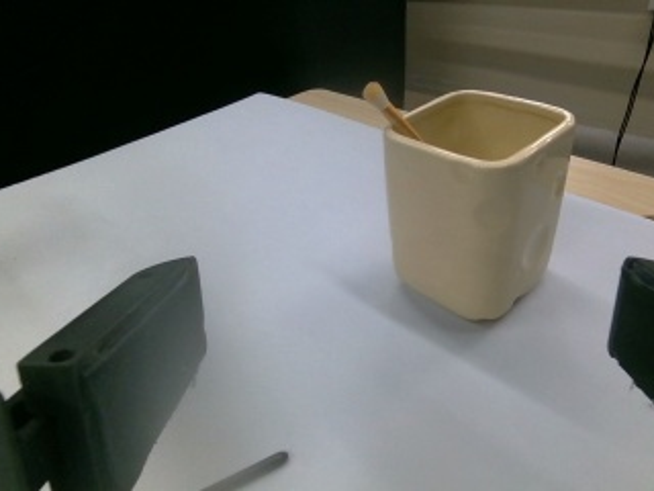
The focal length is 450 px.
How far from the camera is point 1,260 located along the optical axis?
397mm

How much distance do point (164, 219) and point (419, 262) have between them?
253 millimetres

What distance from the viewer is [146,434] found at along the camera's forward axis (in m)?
0.07

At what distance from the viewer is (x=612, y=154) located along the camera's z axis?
133.8 centimetres

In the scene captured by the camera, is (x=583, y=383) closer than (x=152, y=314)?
No

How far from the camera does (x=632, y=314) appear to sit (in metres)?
0.08

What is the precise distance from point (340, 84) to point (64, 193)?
2.830ft

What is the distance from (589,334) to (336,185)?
25.1 cm

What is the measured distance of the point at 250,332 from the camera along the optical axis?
0.29 m

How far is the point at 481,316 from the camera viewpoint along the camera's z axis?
251 mm

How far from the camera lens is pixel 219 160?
49.7cm

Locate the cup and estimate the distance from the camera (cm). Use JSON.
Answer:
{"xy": [477, 199], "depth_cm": 20.5}

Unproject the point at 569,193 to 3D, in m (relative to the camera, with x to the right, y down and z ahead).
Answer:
(0.202, -0.044, 0.352)

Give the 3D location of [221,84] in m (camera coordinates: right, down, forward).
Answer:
(-0.217, -0.336, 0.947)

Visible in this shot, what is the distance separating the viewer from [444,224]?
22.9 cm

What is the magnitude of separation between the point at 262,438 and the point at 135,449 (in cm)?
17.2

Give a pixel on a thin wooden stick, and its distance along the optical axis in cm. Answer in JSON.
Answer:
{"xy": [391, 113], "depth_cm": 23.3}
